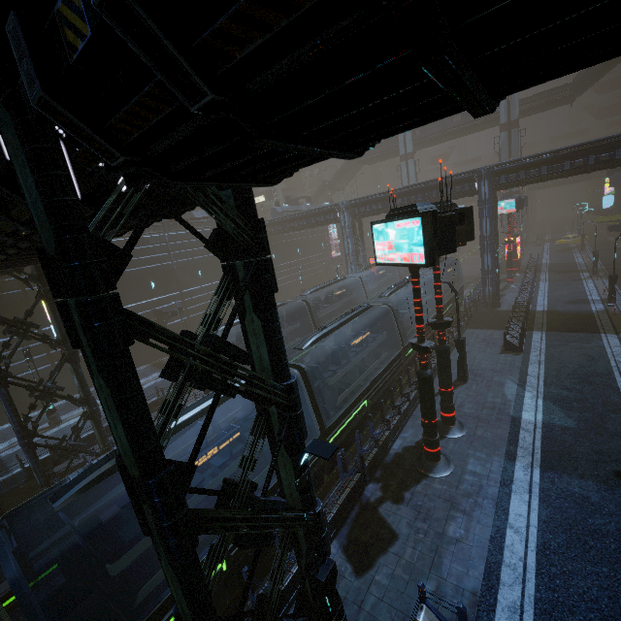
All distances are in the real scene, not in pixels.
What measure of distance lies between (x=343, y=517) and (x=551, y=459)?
7.83m

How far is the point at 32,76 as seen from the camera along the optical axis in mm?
2316

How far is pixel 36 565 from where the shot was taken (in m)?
11.2

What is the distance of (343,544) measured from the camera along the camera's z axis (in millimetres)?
9547

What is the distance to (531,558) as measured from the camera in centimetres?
830

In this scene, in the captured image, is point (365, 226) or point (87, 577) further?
point (365, 226)

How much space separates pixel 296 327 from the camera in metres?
21.2

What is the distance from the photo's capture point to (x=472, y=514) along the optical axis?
9750mm

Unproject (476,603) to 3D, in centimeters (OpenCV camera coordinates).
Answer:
(406, 713, 757)

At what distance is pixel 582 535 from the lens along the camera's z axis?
8625 mm

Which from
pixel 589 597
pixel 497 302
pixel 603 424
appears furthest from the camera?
pixel 497 302

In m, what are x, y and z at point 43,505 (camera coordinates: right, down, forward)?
(-11.70, 8.52, 13.59)

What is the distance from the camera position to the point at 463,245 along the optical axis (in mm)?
12180

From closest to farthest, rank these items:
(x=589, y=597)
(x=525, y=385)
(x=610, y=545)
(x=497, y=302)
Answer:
(x=589, y=597) → (x=610, y=545) → (x=525, y=385) → (x=497, y=302)

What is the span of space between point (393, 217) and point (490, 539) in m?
9.85

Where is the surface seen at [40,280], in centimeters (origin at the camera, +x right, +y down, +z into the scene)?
(-1172, -128, 1347)

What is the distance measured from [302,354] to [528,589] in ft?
50.6

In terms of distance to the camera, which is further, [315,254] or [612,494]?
[315,254]

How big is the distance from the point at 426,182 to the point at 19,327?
98.2ft

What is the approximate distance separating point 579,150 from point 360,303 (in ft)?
62.8

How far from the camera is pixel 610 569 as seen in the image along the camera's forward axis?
25.5 feet

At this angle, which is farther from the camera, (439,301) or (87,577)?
(439,301)

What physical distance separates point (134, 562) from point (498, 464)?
40.2 ft
